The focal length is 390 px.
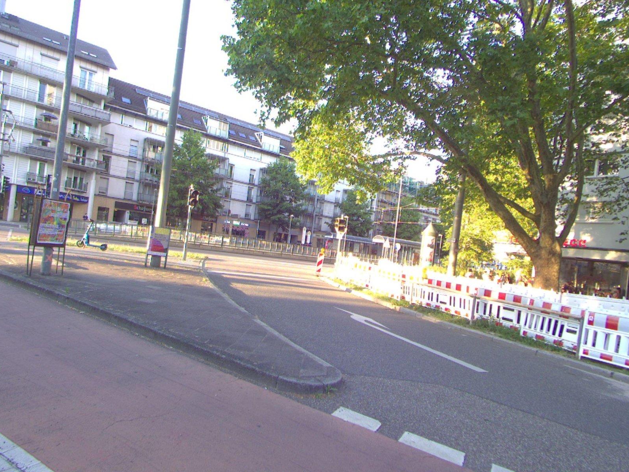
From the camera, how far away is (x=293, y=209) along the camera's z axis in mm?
59520

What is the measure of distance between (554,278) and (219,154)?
50.6m

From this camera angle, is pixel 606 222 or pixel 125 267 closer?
pixel 125 267

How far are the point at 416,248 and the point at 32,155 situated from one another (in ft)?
146

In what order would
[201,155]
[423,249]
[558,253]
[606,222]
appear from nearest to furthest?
[558,253] < [606,222] < [423,249] < [201,155]

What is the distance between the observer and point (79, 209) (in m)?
47.3

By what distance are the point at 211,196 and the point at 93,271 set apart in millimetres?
42826

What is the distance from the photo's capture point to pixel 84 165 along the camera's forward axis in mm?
46203

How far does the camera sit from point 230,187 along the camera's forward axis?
60353 millimetres

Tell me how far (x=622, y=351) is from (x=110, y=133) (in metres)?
54.2

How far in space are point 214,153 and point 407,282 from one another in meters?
50.0

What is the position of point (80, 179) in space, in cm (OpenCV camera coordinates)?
(-2834, -656, 4560)

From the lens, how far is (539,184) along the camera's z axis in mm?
17297

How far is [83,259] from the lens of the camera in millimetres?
11367

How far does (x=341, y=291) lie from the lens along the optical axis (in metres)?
15.5

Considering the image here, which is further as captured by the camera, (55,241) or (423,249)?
(423,249)

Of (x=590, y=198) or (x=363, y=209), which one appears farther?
(x=363, y=209)

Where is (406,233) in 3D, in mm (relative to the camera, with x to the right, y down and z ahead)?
(17588, -545, 75701)

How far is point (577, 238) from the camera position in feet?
84.3

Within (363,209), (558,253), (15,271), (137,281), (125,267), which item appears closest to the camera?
(15,271)

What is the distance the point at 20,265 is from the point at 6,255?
6.77 feet

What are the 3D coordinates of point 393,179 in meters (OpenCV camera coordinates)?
(4.73, -3.26, 23.82)

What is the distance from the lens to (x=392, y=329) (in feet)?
28.1
